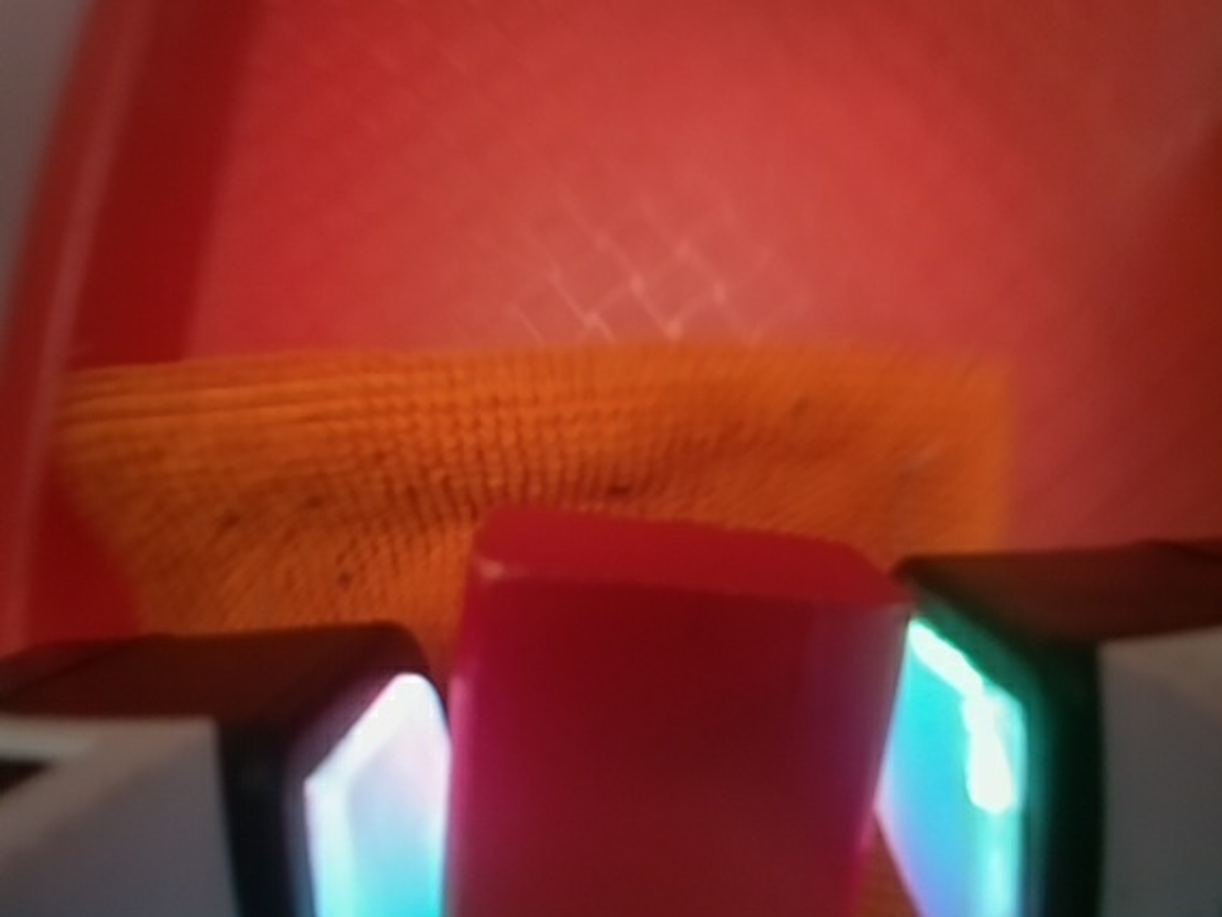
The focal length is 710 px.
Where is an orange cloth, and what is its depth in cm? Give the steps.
Pixel: (432, 473)
Edge pixels: (87, 522), (1007, 485)
Apparent size = sqrt((1007 - 87)^2 + (522 - 485)^2) = 921 px
Actual size: about 12.3 cm
Depth = focal length * actual size / apparent size = 710 * 12.3 / 921 = 9.5 cm
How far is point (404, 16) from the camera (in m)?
0.100
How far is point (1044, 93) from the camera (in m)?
0.100
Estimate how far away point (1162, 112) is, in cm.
10.0
